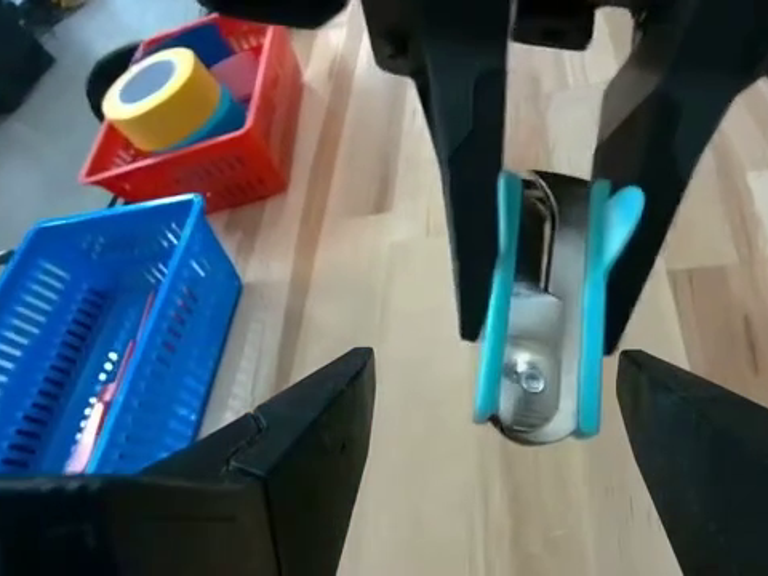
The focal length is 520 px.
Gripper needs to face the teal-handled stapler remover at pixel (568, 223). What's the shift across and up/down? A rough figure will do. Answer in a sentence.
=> The in-plane displacement between the gripper axis and the teal-handled stapler remover amounts to 1 cm right and 3 cm up.
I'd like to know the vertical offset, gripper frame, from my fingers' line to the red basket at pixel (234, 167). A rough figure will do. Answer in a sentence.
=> Seen from the wrist camera, the red basket at pixel (234, 167) sits off the gripper axis vertically, at 2 cm up.
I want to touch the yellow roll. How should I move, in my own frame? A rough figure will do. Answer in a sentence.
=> Getting the fingertips onto the yellow roll requires moving 17 cm left, 6 cm up and 20 cm forward.
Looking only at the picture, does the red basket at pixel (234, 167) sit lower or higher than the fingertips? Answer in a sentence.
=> In the picture, the red basket at pixel (234, 167) appears higher than the fingertips.
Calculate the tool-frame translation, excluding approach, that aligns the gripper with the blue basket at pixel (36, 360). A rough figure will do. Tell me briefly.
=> It's 23 cm left and 7 cm down.
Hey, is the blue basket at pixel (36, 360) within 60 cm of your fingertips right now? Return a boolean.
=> True
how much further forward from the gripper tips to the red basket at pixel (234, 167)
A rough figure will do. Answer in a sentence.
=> Measured along the approach axis, the fingertips are short of the red basket at pixel (234, 167) by 21 cm.
